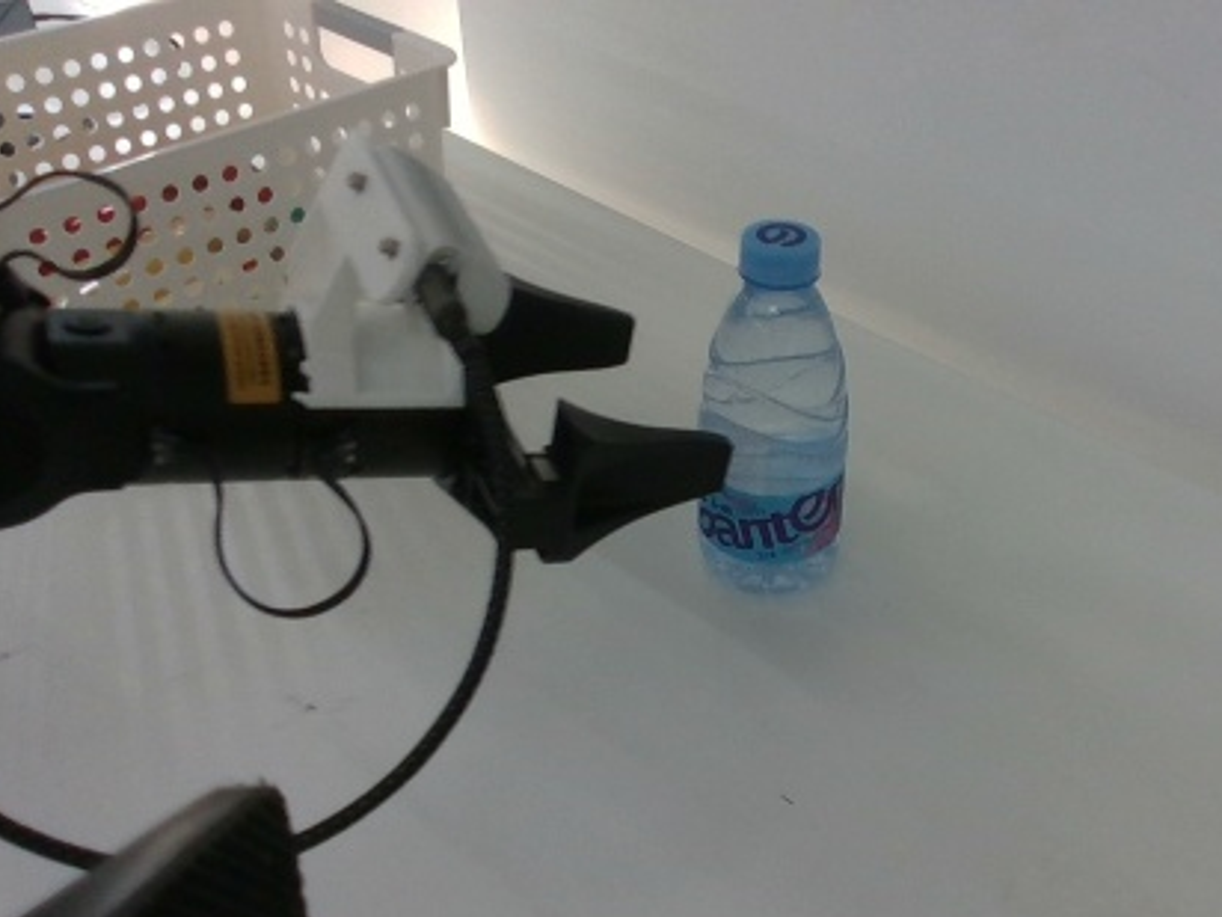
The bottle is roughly 6 cm across.
